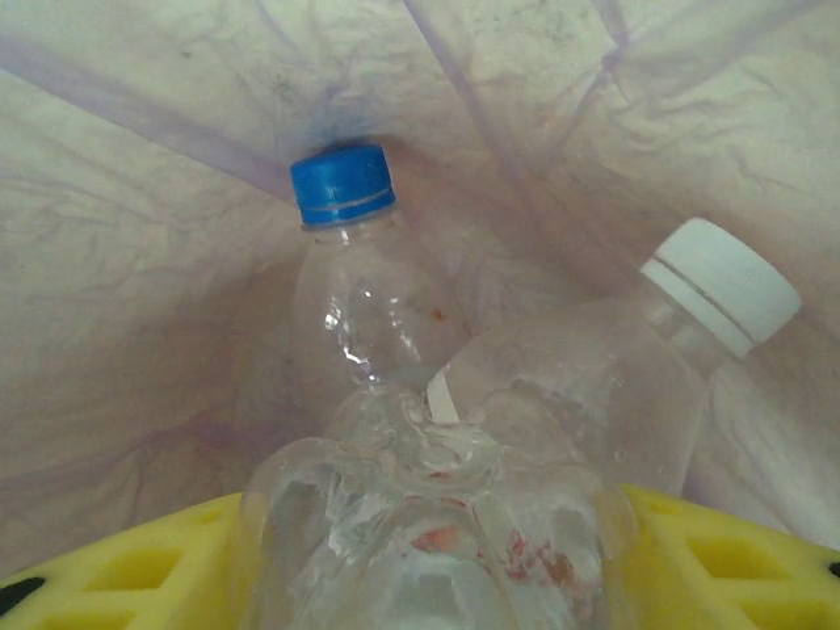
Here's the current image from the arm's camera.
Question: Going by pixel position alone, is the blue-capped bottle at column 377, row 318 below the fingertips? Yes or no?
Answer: no

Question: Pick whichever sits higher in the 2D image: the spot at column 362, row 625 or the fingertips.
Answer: the fingertips

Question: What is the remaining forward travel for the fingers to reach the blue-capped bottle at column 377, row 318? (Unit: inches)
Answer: about 3 inches

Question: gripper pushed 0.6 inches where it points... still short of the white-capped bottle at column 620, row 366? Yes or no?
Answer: yes

